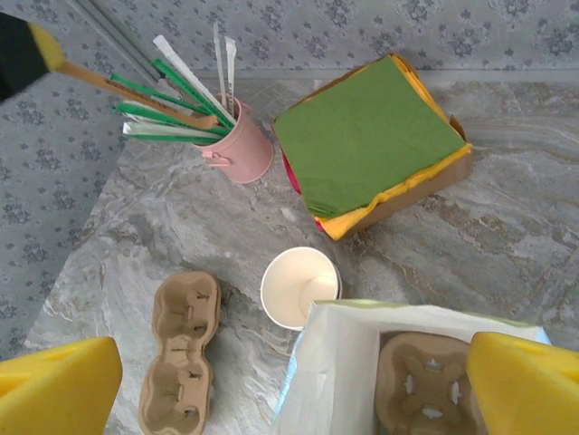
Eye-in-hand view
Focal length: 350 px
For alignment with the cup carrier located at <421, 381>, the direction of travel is right.
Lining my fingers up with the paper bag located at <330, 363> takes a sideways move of 26 mm right.
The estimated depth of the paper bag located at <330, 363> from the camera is 239 mm.
